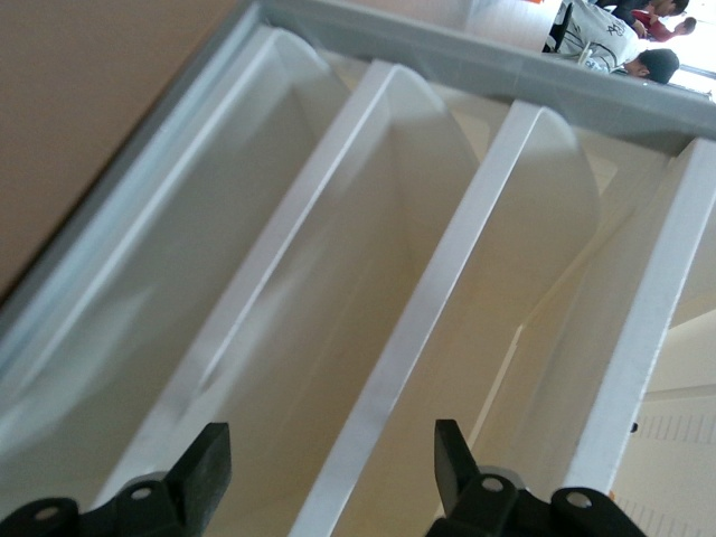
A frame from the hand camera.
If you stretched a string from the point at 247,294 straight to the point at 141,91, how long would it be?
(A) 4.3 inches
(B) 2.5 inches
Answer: A
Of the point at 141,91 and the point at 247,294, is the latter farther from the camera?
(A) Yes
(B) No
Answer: B
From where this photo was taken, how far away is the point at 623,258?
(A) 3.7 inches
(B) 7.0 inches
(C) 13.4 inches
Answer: B
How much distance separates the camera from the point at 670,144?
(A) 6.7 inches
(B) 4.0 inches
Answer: A
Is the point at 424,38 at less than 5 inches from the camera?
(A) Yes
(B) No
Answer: B
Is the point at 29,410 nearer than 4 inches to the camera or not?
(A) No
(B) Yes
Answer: A
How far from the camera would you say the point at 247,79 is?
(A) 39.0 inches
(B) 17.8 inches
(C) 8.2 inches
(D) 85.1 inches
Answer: C
